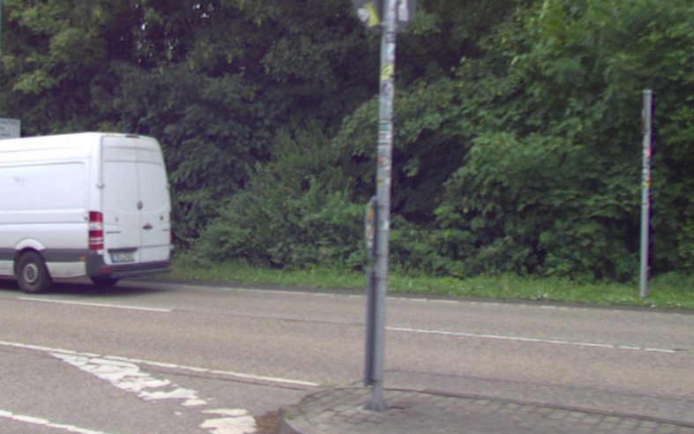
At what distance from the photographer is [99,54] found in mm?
20017

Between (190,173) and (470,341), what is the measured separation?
5.45m

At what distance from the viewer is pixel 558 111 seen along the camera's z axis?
53.4ft

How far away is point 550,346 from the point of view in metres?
9.04

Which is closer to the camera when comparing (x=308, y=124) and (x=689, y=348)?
(x=689, y=348)

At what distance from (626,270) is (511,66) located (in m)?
3.58

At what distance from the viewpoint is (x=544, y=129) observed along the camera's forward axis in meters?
15.3

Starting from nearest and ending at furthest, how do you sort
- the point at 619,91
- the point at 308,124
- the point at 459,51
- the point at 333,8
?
the point at 619,91 < the point at 459,51 < the point at 308,124 < the point at 333,8

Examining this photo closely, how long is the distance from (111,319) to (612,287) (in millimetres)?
7246

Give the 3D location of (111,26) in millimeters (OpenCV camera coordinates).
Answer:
(-5377, -4281, 19524)

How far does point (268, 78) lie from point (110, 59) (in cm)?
398

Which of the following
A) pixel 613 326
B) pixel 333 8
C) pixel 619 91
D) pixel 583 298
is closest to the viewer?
pixel 613 326

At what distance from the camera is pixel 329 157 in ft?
55.0

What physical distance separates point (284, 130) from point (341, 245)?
3643 millimetres

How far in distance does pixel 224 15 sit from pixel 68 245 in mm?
8043

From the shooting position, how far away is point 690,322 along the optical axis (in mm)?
11041

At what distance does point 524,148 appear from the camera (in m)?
14.2

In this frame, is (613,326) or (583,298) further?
(583,298)

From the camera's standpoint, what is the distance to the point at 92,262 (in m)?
13.1

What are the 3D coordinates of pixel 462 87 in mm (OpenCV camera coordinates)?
(1972, -2243, 16274)

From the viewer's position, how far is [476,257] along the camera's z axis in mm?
15532

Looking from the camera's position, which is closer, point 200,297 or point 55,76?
point 200,297

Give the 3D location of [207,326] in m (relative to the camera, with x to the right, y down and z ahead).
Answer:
(-1.64, 1.26, 10.24)
